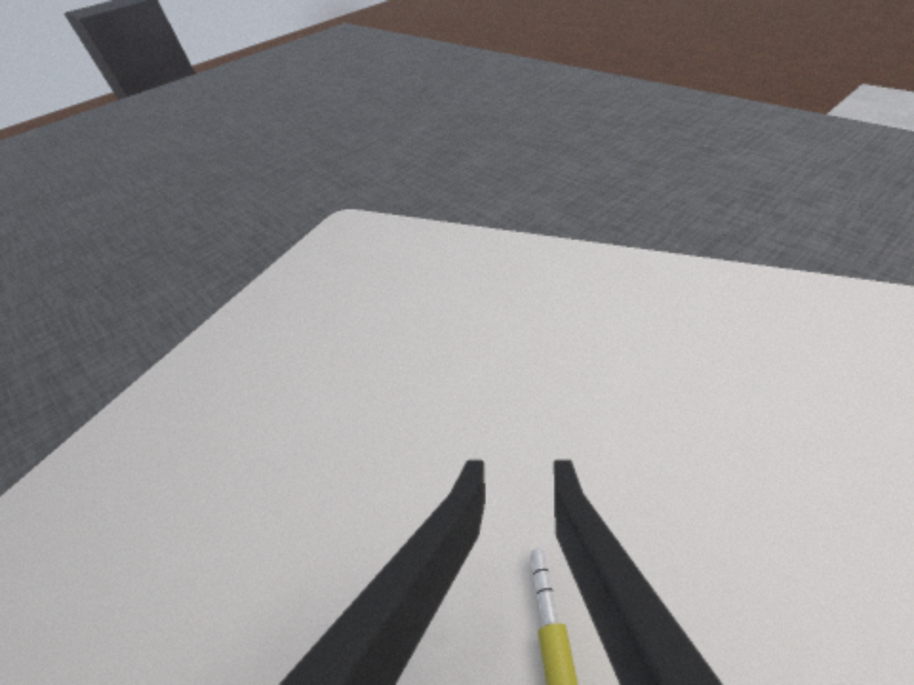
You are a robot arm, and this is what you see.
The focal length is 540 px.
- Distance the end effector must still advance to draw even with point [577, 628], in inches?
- Close to 1.0 inches.
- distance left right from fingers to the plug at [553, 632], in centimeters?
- About 1.1 centimeters to the right.
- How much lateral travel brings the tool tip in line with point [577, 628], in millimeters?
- About 20 millimeters to the right.
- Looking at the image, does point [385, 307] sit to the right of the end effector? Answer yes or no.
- No
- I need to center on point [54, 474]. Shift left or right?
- Point [54, 474]? left.
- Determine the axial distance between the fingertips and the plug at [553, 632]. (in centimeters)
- Approx. 1.7 centimeters.
